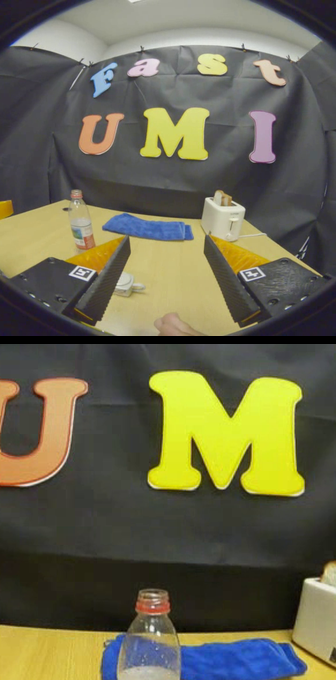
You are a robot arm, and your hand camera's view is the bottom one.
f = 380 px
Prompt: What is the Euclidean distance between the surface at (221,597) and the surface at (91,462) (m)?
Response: ~0.407m.

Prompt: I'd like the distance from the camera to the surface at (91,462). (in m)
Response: ~0.704m.

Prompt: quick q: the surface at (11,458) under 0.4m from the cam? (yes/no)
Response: No.

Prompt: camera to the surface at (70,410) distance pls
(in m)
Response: ~0.713m.

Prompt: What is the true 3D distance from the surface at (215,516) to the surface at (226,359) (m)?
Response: ~0.395m.

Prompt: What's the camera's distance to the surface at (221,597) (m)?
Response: ~0.734m.

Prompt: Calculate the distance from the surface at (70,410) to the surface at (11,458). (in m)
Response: ~0.167m.

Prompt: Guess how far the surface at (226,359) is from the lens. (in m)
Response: ~0.745m.

